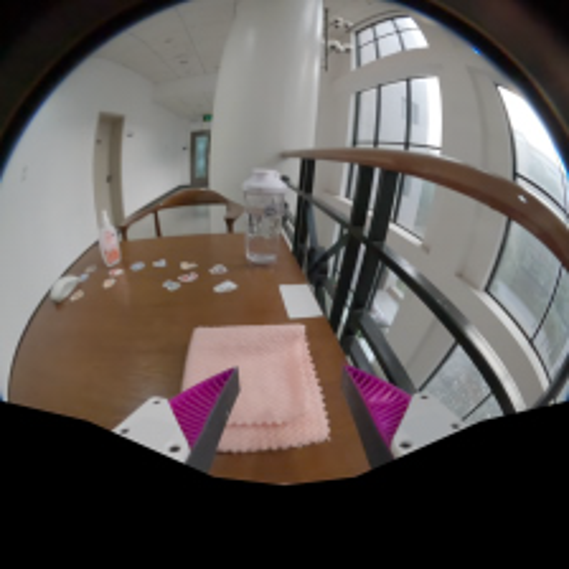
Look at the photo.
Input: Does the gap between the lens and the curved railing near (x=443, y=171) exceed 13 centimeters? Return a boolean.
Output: true
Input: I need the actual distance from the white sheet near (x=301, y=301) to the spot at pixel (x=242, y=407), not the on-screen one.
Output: ~22.8 centimeters
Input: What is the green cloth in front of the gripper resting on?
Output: The cloth is pink; it's on a wooden table.
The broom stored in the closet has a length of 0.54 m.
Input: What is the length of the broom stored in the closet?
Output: The broom stored in the closet is 0.54 m long.
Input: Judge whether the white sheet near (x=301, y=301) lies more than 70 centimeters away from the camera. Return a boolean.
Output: false
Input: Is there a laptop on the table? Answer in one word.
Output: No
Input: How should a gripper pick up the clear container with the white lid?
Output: Grip it firmly around its body and keep it upright so nothing spills.
